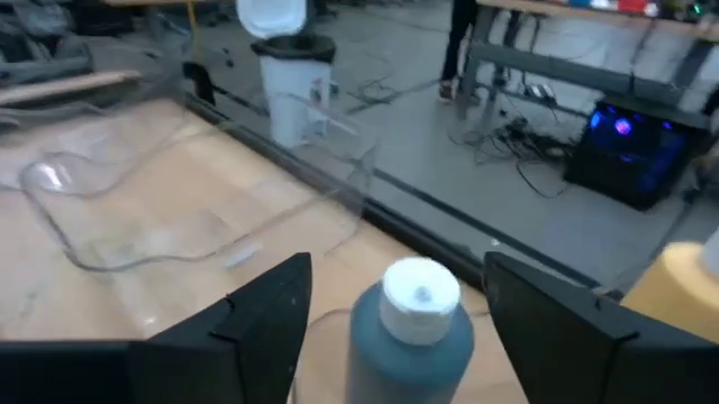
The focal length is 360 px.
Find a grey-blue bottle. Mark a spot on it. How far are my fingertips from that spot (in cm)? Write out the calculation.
Where the fingertips would meet: at (396, 265), depth ≈ 10.9 cm
Grey-blue bottle: at (400, 372), depth ≈ 12.7 cm
Forward = object depth − fingertip depth = 12.7 − 10.9 = 1.8 cm
Right of the fingertips ≈ 0.3 cm
Down from the fingertips ≈ 4.1 cm
Total distance = √(forward² + right² + down²) = √(1.8² + 0.3² + 4.1²) = 4.5 cm
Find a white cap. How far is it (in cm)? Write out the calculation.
Position in the image: (420, 285)
Opposite edges: (415, 343), (424, 259)
Apparent size = √((424 − 415)² + (343 − 259)²) = 84 px
Physical size ≈ 3.1 cm
Depth = focal length × physical size ÷ apparent size = 360 × 3.1 ÷ 84 = 13.3 cm
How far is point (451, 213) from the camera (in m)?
1.801
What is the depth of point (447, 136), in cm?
249.3
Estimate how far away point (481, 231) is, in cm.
170.1
